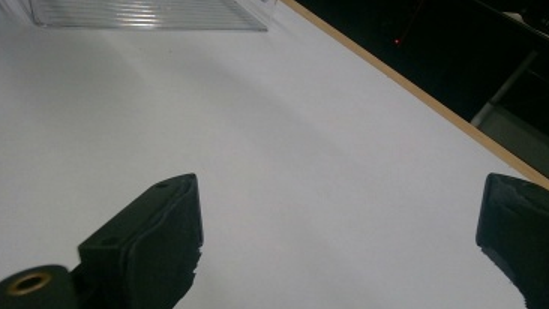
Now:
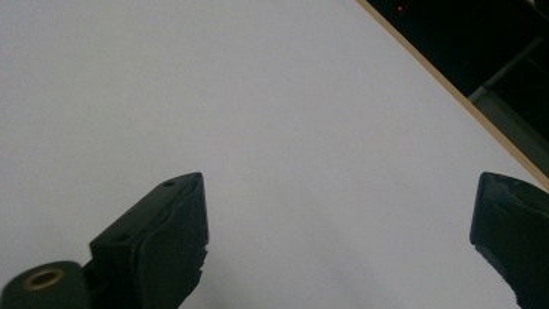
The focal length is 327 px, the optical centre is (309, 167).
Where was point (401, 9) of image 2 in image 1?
[398, 42]
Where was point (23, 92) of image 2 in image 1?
[75, 166]
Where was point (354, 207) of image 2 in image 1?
[359, 233]
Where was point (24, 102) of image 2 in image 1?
[76, 175]
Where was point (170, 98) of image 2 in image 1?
[189, 156]
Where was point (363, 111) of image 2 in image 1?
[361, 145]
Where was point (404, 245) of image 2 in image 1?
[410, 262]
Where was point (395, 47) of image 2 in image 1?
[387, 82]
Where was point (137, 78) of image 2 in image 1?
[161, 143]
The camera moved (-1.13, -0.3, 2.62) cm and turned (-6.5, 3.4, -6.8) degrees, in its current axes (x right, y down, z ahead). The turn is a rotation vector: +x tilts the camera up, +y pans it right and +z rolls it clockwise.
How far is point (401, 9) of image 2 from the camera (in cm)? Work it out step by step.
In image 1: (398, 42)
Lens distortion: small
Corrected for the turn = (398, 42) rotated by (6.5, -3.4, 6.8) degrees = (398, 11)
Shift in x = 398 - 401 = -3 px, too small to triangulate
Depth by eye ≈ 180.3 cm
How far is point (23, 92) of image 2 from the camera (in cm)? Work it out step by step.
In image 1: (75, 166)
Lens distortion: small
Corrected for the turn = (75, 166) rotated by (6.5, -3.4, 6.8) degrees = (45, 97)
Shift in x = 45 - 23 = 22 px
Pixels from centre = 45 - 309 = -264 px
Depth = (focal length × move right - pixels from centre × move ahead) / shift = (327 × (-1.13) - (-264) × 2.62) / 22 = (-369.51 - (-691.68)) / 22 = 322.17 / 22 = 14.6 cm
